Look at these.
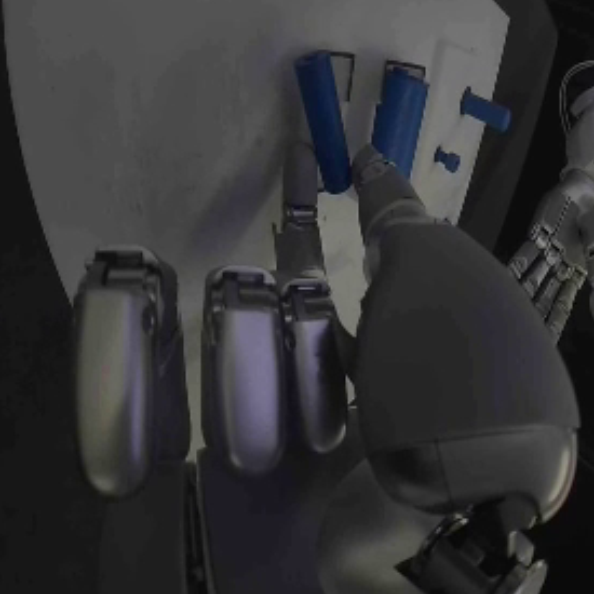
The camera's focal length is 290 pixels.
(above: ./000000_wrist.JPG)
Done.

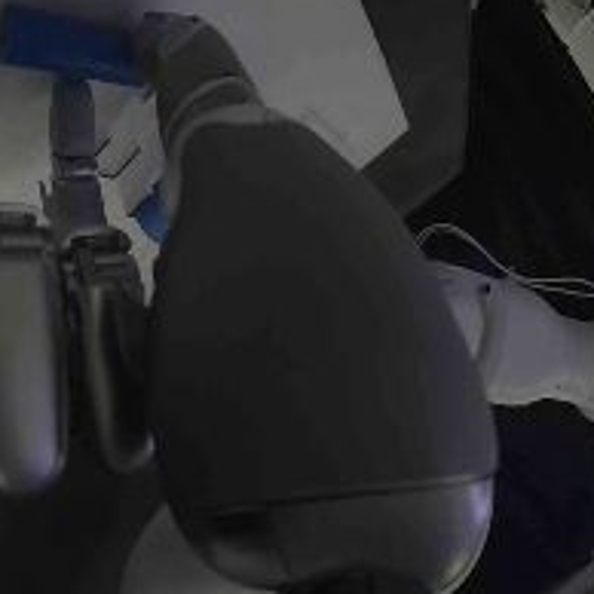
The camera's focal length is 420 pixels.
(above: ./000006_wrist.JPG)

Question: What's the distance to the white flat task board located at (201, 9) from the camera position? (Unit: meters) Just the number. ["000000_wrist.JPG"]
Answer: 0.082

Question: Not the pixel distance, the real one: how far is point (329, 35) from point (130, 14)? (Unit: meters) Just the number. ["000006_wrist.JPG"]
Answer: 0.117

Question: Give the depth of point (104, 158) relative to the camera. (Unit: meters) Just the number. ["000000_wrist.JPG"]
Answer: 0.089

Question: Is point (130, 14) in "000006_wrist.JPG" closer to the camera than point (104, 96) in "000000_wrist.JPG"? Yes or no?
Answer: No

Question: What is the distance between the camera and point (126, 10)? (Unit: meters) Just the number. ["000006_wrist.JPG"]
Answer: 0.121

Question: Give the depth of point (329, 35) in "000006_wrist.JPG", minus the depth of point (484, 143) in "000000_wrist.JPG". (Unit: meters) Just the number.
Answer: -0.094

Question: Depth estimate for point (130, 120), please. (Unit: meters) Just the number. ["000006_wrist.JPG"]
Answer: 0.153

